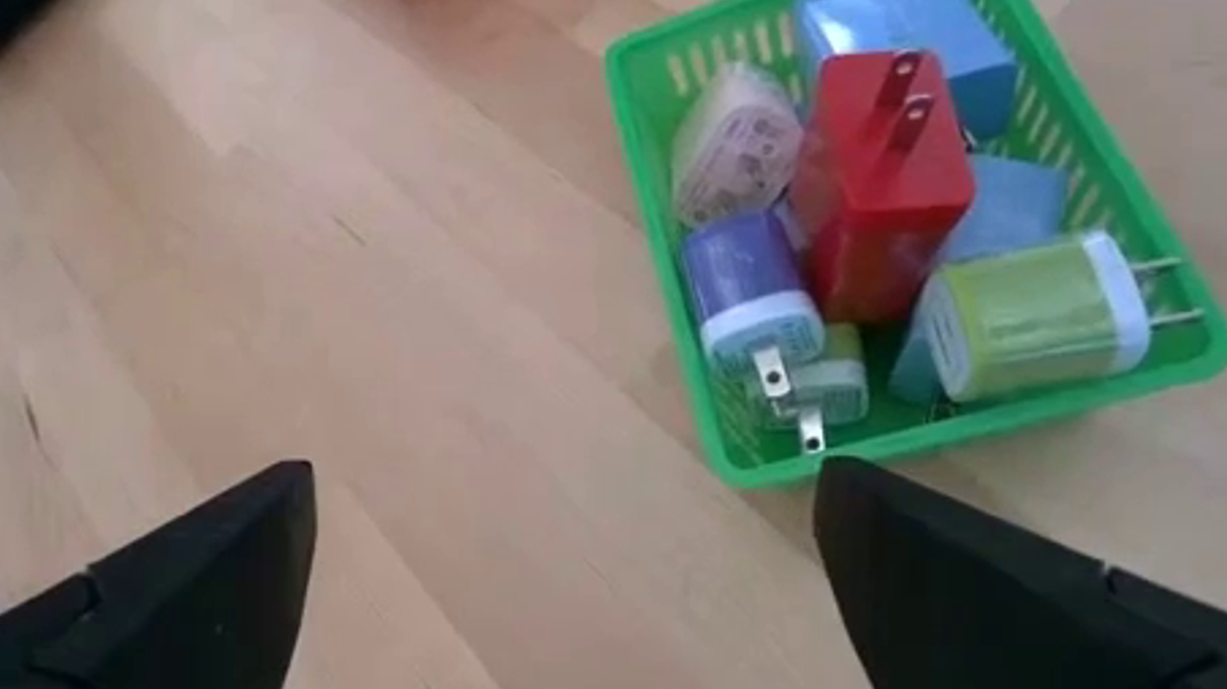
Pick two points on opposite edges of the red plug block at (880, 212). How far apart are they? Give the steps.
Physical size ≈ 6.8 cm
Endpoints: (880, 55), (880, 321)
Size in pixels = 321 - 55 = 266 px
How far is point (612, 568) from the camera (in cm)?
27.3
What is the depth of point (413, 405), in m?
0.33
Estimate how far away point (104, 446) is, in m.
0.38
